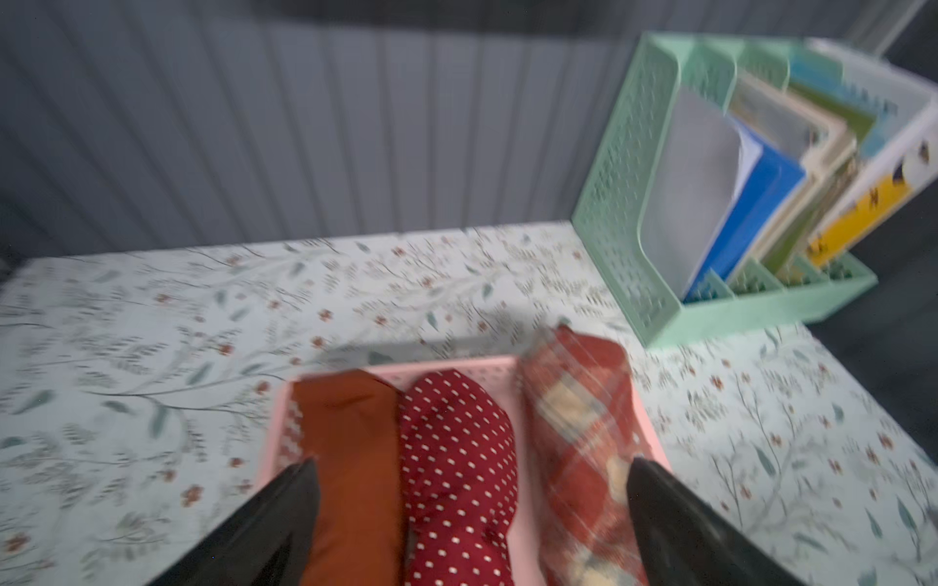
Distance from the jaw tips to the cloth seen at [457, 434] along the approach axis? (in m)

0.151

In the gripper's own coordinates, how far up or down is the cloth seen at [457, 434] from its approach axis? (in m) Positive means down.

+0.156

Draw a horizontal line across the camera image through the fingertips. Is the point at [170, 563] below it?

yes

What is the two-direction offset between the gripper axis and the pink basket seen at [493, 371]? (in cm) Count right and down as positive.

+2.7, +13.8

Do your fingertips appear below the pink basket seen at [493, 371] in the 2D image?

yes

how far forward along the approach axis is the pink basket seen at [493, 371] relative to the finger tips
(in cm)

21.2

